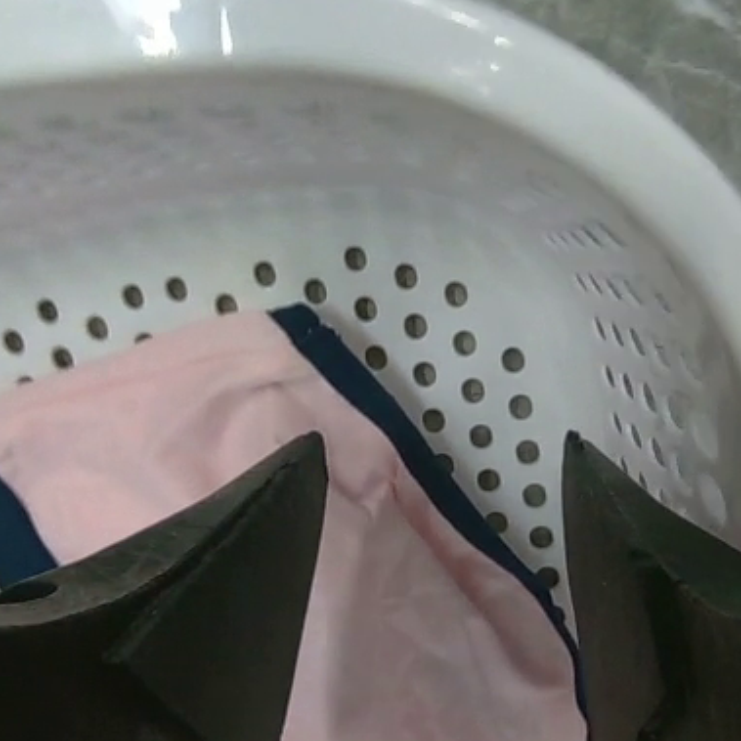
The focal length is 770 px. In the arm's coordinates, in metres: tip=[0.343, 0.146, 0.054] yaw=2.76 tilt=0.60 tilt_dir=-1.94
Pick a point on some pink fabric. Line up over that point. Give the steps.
Pink fabric: at (433, 720)
Where the gripper would land: (446, 392)
Error right in the image ≈ -0.004 m
Error up in the image ≈ -0.088 m
Image right, in the arm's axes = (cos(yaw), sin(yaw)) = (cos(2.76), sin(2.76)) = (-0.928, 0.372)
Image up, in the arm's axes = (-sin(yaw), cos(yaw)) = (-0.372, -0.928)
Move = error right * image right + error up * image up = -0.004 * (-0.928, 0.372) + (-0.088) * (-0.372, -0.928) = (0.036, 0.080) m
New position = tip + move = (0.343, 0.146) + (0.036, 0.080) = (0.379, 0.226) m
Distance to move = sqrt(0.036^2 + 0.080^2) = 0.088 m
Lined up before the move (within 0.02 m)? 0.088 >= 0.02, so no
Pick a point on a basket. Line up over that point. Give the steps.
Basket: at (135, 110)
Where the gripper would land: (446, 392)
Error right in the image ≈ -0.039 m
Error up in the image ≈ 0.063 m
Image right, in the arm's axes = (cos(yaw), sin(yaw)) = (cos(2.76), sin(2.76)) = (-0.928, 0.372)
Image up, in the arm's axes = (-sin(yaw), cos(yaw)) = (-0.372, -0.928)
Move = error right * image right + error up * image up = -0.039 * (-0.928, 0.372) + 0.063 * (-0.372, -0.928) = (0.013, -0.073) m
New position = tip + move = (0.343, 0.146) + (0.013, -0.073) = (0.356, 0.073) m
Distance to move = sqrt(0.013^2 + (-0.073)^2) = 0.074 m
Lined up before the move (within 0.02 m)? 0.074 >= 0.02, so no
